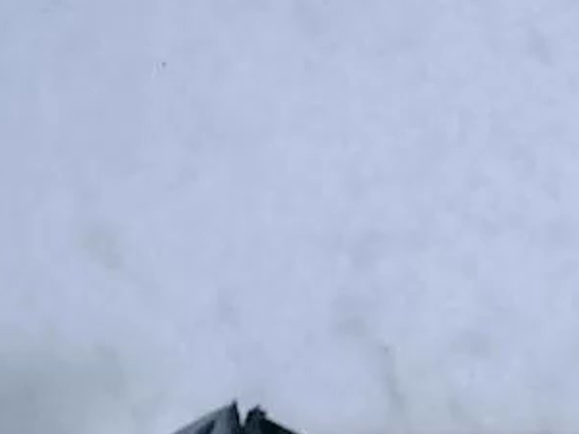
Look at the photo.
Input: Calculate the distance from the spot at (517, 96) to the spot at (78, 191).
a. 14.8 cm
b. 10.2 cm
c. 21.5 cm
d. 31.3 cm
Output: b
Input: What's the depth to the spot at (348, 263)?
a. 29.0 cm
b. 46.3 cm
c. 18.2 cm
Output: c
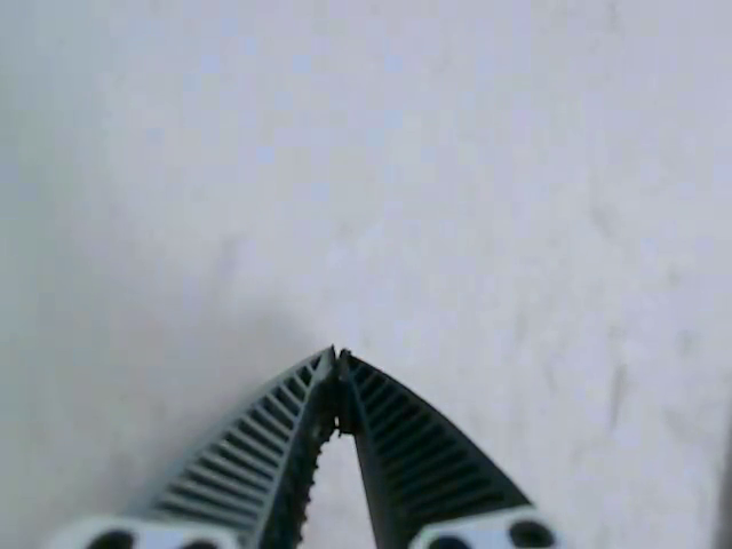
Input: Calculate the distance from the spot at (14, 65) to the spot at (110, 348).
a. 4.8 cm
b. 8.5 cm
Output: b
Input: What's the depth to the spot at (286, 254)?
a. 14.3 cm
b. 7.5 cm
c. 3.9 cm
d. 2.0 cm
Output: a
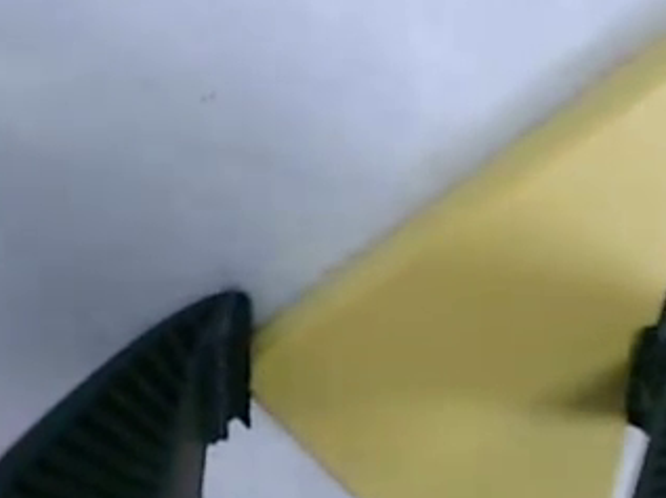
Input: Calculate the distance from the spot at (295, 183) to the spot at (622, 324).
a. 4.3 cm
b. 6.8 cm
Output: a
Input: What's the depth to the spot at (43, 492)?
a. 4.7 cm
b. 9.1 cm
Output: b
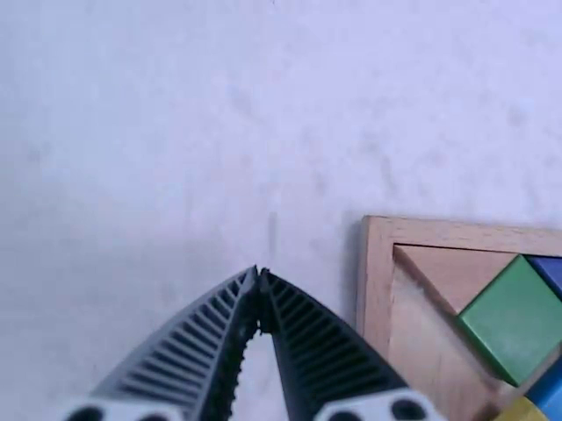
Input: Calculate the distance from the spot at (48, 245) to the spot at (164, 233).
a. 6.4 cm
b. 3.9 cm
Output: b
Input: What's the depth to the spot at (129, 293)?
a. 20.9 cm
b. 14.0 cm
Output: b
